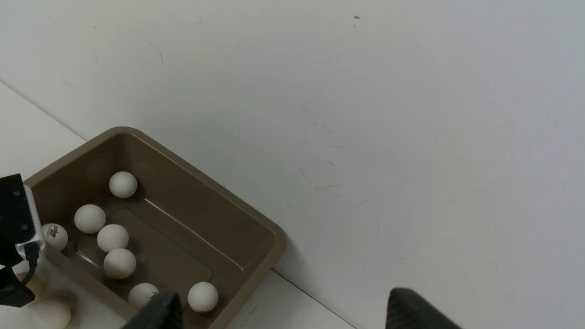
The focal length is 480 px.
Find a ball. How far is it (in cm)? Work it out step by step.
Pixel: (90, 214)
Endpoints: (90, 204), (90, 233)
Size in the image = 233 − 204 = 29 px
Real size ≈ 4.0 cm
Distance from the camera = focal length × real size / size in the image = 480 × 4.0 / 29 = 66.2 cm
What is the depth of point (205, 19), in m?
0.540
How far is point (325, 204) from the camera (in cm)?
60.3
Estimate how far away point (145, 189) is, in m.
0.740
